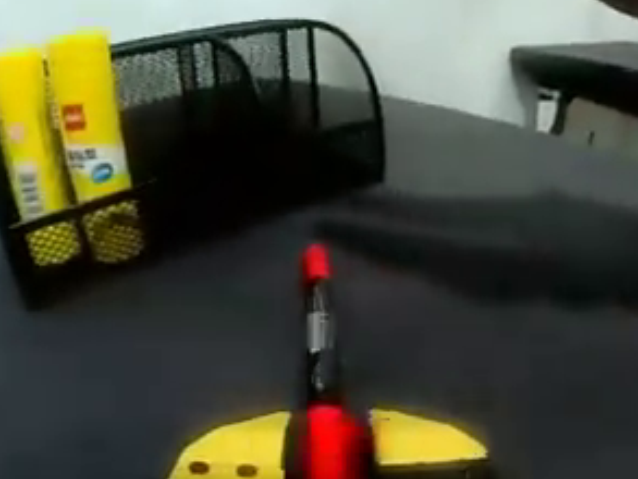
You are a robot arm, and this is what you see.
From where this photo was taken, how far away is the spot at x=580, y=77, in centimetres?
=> Around 87.1 centimetres.
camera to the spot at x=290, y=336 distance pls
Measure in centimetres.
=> Around 16.7 centimetres.
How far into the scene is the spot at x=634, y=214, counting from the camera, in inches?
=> Around 8.9 inches.
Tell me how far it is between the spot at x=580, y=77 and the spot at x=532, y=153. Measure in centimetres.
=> Around 75.3 centimetres.
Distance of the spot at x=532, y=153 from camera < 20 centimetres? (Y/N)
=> N.
